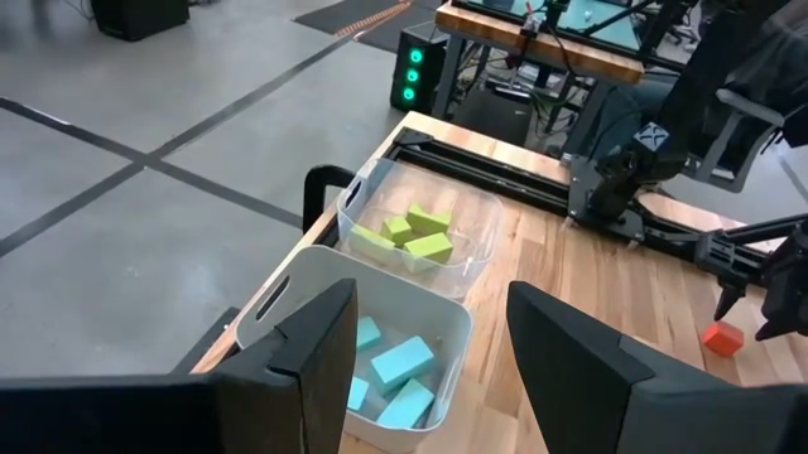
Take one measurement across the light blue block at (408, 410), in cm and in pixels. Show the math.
Actual span ≈ 2.9 cm
Opposite edges: (394, 399), (418, 418)
Apparent span = sqrt((418 - 394)^2 + (418 - 399)^2) = 31 px
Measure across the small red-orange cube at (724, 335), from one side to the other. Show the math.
Actual span ≈ 3.9 cm
Opposite edges: (717, 351), (730, 324)
Apparent span = sqrt((730 - 717)^2 + (351 - 324)^2) = 30 px
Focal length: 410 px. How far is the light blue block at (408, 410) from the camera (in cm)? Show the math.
Depth = focal length * actual span / apparent span = 410 * 2.9 / 31 = 38.4 cm
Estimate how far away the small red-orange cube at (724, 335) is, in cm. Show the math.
Depth = focal length * actual span / apparent span = 410 * 3.9 / 30 = 53.3 cm
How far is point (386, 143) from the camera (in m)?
0.746
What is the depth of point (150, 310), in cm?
137.3
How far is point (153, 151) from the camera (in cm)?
201.2
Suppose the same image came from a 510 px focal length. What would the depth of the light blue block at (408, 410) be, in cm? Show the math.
Depth = focal length * actual span / apparent span = 510 * 2.9 / 31 = 47.7 cm
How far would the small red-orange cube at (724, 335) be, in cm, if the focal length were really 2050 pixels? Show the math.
Depth = focal length * actual span / apparent span = 2050 * 3.9 / 30 = 266.5 cm
